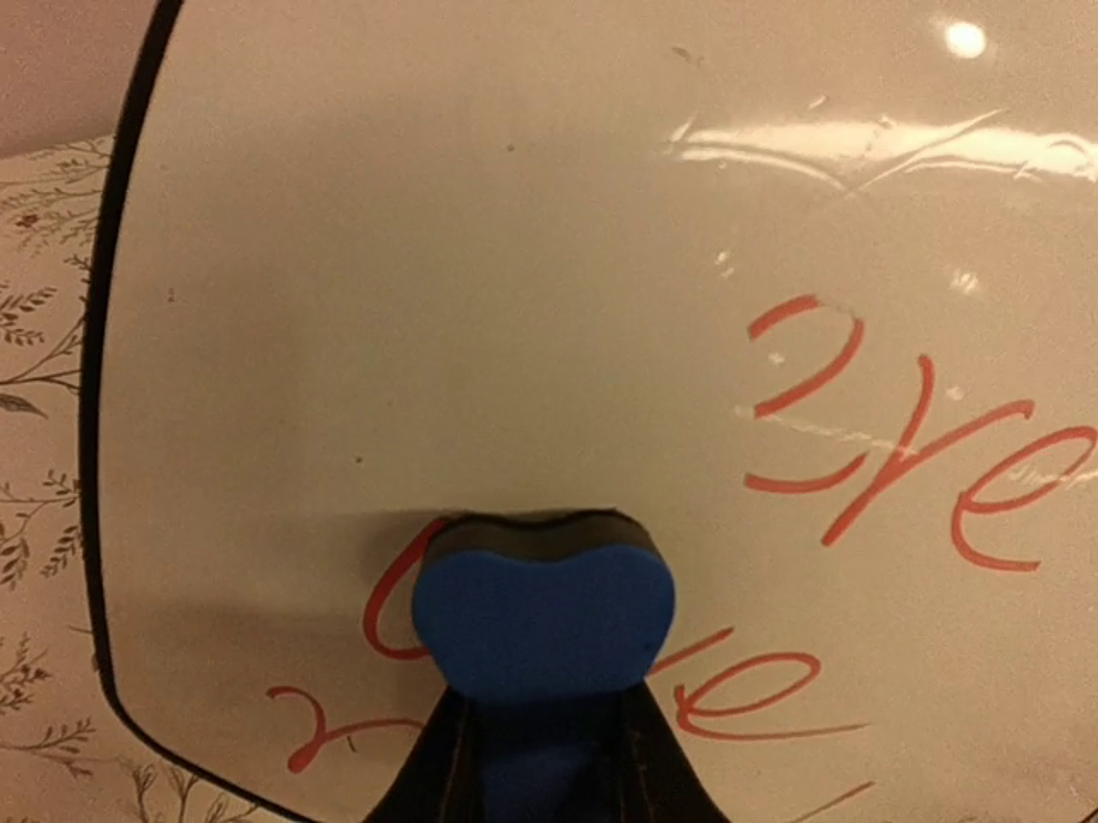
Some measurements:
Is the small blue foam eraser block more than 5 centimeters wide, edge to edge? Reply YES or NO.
NO
